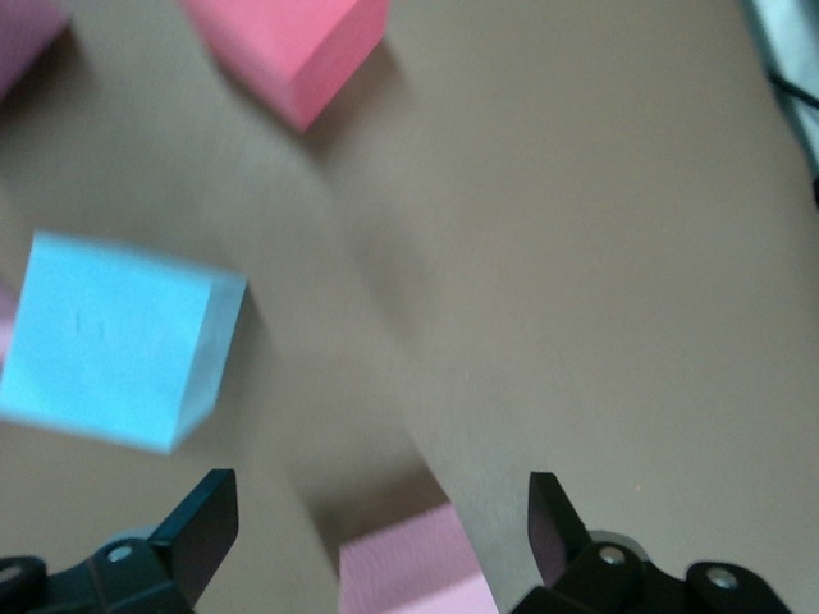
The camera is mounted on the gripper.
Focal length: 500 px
Operator: If someone behind the camera can't find the light blue block at pixel (123, 326), should I say check to the right or left of the pink block at pixel (416, 566)?
Robot: Left.
Operator: A crop window is centered on the pink block at pixel (416, 566). To re-center it on the light blue block at pixel (123, 326), which way should it slide, right or left?
Robot: Left.
Operator: If the photo is cropped starting at the lower edge, would the pink block at pixel (416, 566) be removed before the purple block at pixel (32, 24)?
Robot: Yes.
